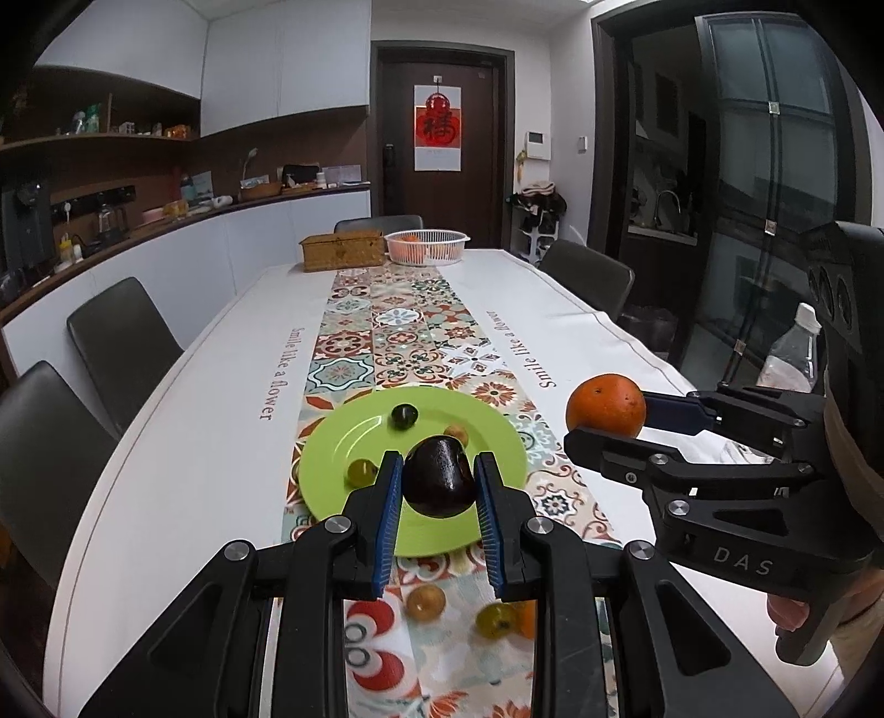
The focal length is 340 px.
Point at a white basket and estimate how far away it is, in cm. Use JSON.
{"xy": [425, 246], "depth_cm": 93.3}
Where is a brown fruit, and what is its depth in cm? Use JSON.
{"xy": [425, 602], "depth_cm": 19.2}
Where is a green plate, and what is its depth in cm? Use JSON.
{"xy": [336, 469], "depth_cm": 31.3}
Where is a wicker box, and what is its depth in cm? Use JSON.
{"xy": [343, 251], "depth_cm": 95.6}
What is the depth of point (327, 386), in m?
0.452
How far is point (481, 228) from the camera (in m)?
2.374
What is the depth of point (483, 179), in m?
2.178
